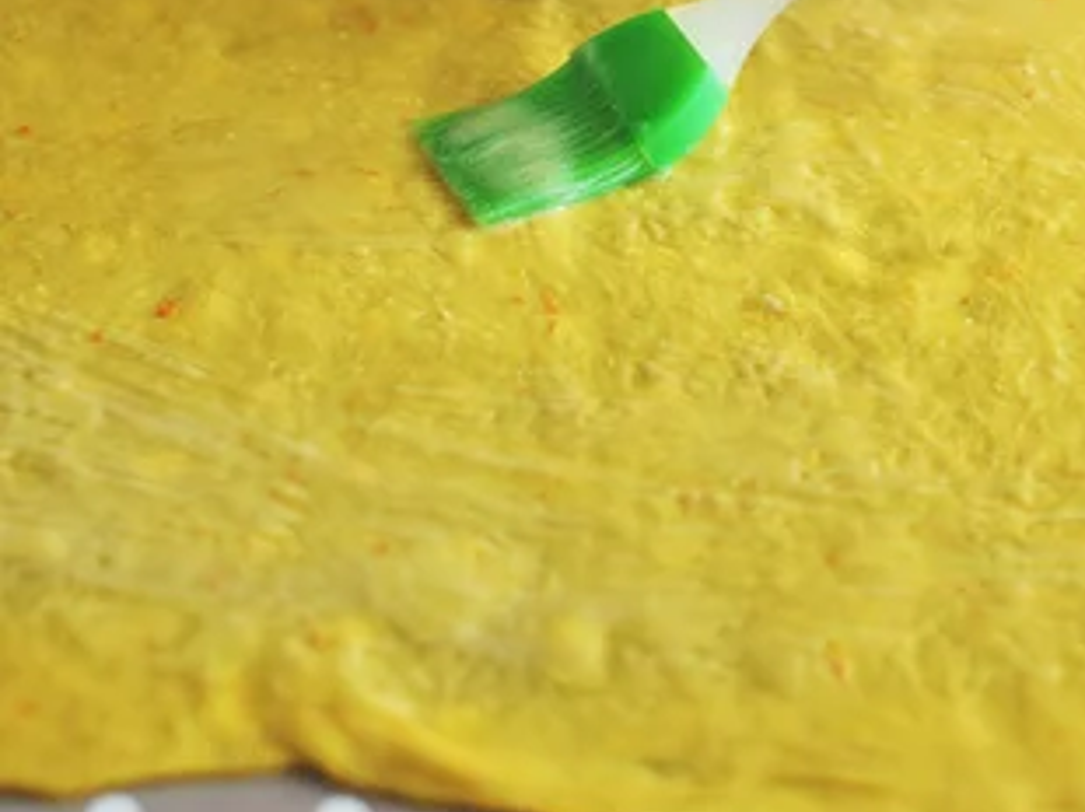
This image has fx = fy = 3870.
What's the depth of the pastry brush in this frame? Answer: 67.0 cm
